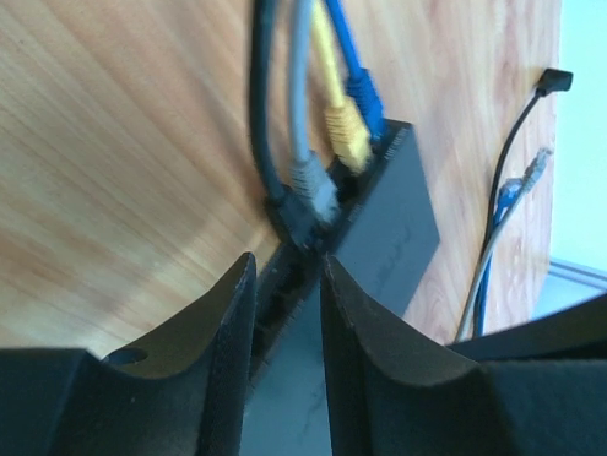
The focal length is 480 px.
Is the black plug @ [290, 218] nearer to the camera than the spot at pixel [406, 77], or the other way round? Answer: The black plug @ [290, 218].
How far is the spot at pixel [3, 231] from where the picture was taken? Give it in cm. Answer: 10.6cm.
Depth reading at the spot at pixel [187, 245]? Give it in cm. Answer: 15.3cm.
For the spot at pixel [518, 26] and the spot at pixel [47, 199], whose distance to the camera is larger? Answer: The spot at pixel [518, 26].
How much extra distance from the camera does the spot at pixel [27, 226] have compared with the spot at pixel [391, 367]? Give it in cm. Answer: 3.8cm.
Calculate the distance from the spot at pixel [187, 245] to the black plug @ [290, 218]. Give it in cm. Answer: 4.0cm.
